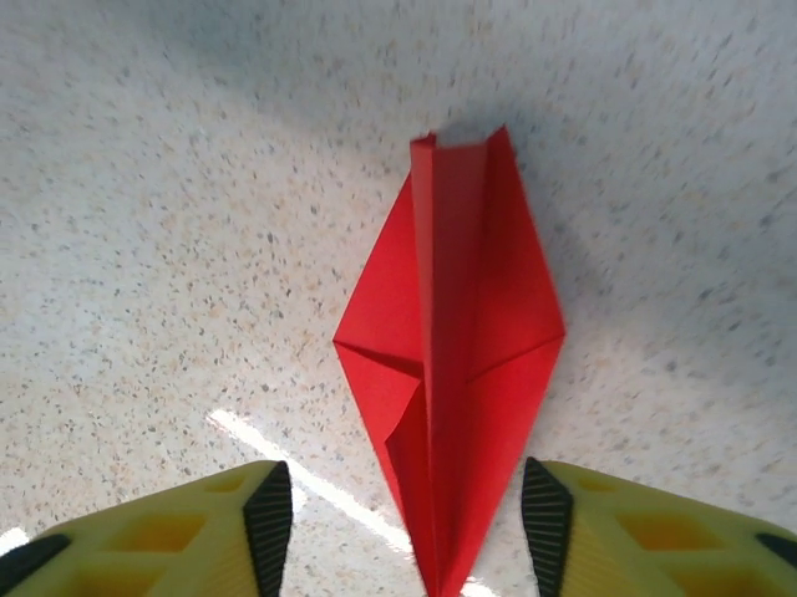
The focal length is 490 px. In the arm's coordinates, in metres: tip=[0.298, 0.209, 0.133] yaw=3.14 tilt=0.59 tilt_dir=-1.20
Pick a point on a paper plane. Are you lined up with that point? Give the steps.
Paper plane: pixel (455, 362)
Spot straight below the gripper: (470, 410)
Offset right in the picture ≈ -0.005 m
Offset up in the picture ≈ 0.020 m
Picture right, in the arm's axes = (cos(yaw), sin(yaw)) = (cos(3.14), sin(3.14)) = (-1.000, 0.002)
Picture up, in the arm's axes = (-sin(yaw), cos(yaw)) = (-0.002, -1.000)
Move = offset right × picture right + offset up × picture up = -0.005 × (-1.000, 0.002) + 0.020 × (-0.002, -1.000) = (0.005, -0.020) m
Target = tip + move = (0.298, 0.209) + (0.005, -0.020) = (0.303, 0.189) m
Length of the move = √(0.005² + (-0.020)²) = 0.021 m
Lined up (within 0.02 m)? 0.021 ≥ 0.02, so no
